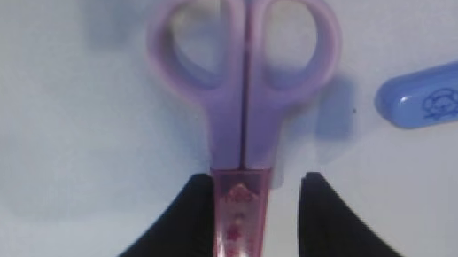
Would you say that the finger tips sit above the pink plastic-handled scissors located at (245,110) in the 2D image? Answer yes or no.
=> No.
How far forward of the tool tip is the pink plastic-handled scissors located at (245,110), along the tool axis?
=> 0.016 m.
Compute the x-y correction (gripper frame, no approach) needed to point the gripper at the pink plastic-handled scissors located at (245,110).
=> Left: 0.004 m, up: 0.025 m.
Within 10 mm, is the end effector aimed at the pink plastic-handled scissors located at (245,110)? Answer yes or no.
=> No.
